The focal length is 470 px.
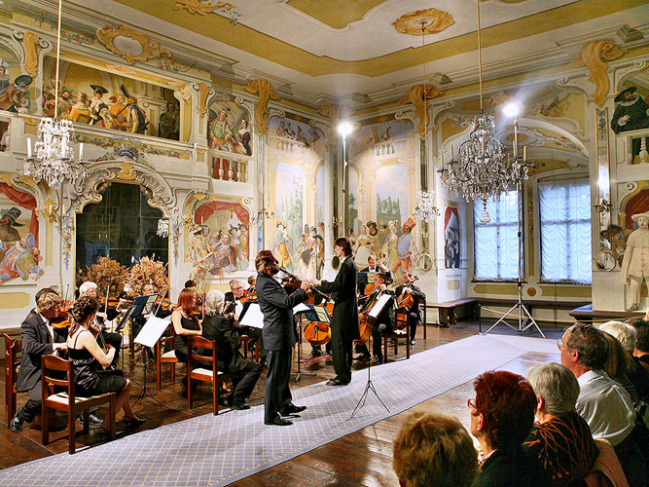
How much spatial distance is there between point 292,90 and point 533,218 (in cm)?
810

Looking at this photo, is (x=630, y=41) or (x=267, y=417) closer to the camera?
(x=267, y=417)

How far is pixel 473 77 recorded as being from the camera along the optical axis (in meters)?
11.4

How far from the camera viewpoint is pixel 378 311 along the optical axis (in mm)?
6757

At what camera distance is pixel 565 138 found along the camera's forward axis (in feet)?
39.2

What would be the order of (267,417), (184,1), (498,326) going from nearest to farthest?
(267,417) < (184,1) < (498,326)

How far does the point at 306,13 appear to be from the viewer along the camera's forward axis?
8.79 m

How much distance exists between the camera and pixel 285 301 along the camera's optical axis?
464 cm

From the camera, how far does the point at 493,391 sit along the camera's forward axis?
1.74m

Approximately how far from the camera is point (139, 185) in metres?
9.20

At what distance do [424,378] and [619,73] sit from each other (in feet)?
24.4

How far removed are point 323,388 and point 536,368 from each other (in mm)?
4226

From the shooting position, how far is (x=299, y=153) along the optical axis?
12580mm

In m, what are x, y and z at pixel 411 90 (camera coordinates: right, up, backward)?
(2.23, 3.95, -12.22)

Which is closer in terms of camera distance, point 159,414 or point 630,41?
point 159,414

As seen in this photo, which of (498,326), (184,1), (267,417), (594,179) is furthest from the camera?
(498,326)

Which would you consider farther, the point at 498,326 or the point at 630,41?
the point at 498,326

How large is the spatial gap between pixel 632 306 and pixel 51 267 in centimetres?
1060

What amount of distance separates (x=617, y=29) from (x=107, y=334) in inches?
411

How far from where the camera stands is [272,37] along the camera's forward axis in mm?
9694

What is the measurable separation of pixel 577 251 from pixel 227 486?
13.1 metres

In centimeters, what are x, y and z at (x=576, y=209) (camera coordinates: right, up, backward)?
(723, 96, -1374)

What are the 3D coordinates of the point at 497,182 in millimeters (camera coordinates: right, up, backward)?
(2644, 930, -7286)
